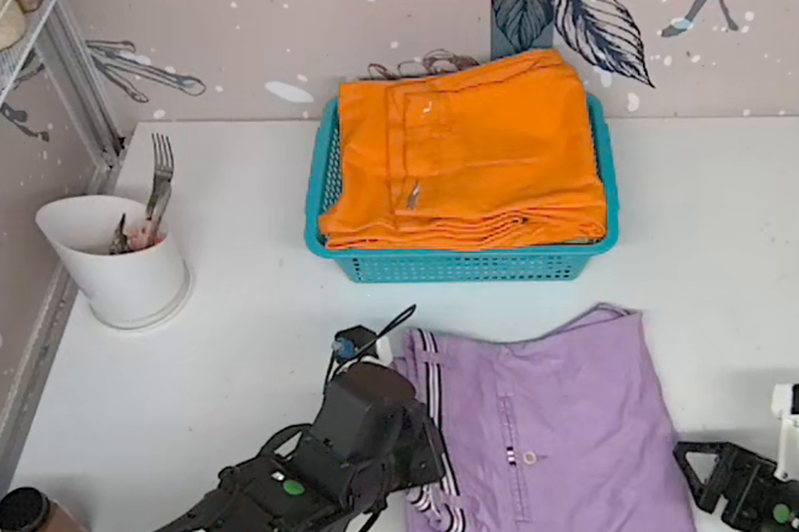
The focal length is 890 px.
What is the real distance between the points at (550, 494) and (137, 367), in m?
0.487
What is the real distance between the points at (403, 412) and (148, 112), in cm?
76.3
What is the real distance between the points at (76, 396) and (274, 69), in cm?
48.2
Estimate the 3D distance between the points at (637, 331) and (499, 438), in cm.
20.2
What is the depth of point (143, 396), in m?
0.996
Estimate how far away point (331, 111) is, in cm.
113.1
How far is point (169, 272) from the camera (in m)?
0.999
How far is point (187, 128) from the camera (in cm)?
124.8
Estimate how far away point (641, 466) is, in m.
0.901
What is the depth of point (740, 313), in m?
1.034
